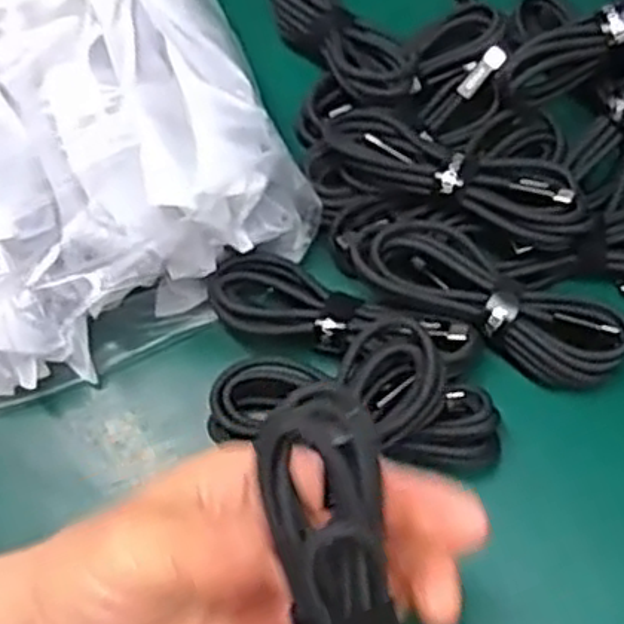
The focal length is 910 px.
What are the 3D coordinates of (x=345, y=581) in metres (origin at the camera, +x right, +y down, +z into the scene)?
(0.008, 0.065, 0.216)

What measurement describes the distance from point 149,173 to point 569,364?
0.17 metres

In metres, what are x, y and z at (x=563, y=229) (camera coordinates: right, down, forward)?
(0.101, -0.033, 0.358)

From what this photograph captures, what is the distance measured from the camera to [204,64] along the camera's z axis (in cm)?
39.6

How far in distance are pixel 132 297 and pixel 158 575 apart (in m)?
0.18

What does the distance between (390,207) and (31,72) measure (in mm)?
152

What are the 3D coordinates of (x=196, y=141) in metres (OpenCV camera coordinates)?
(-0.041, -0.062, 0.351)

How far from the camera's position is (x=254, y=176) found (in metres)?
0.36

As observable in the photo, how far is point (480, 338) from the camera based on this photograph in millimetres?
360

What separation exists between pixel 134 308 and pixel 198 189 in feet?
0.26

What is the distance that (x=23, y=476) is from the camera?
15.76 inches

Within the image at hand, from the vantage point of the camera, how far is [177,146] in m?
0.35

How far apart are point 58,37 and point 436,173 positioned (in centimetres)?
15.9

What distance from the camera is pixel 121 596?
245mm

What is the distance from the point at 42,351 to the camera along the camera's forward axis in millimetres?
384

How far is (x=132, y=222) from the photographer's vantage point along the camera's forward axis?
0.34 metres

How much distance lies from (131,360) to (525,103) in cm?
20.6

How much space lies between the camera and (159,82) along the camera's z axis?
37.8 cm
